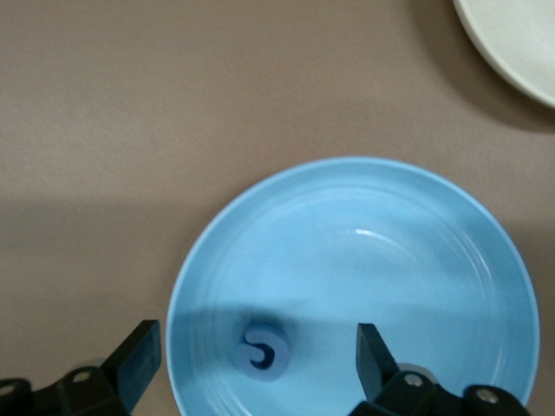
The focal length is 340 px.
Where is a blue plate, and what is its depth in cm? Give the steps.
Pixel: (416, 261)
Opposite edges: (170, 297), (528, 275)
Span in the image = √((528 − 170)² + (297 − 275)²) = 359 px
Real span ≈ 18.6 cm
Distance = focal length × real span ÷ span in the image = 340 × 18.6 ÷ 359 = 17.6 cm
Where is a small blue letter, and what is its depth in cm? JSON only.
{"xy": [264, 349], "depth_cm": 19.4}
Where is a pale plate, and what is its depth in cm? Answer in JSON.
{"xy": [520, 44], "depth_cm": 18.7}
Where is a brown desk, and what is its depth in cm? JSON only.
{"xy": [131, 130], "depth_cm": 19.3}
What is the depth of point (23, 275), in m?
0.20
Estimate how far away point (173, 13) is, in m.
0.19
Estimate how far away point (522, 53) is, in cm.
18.6
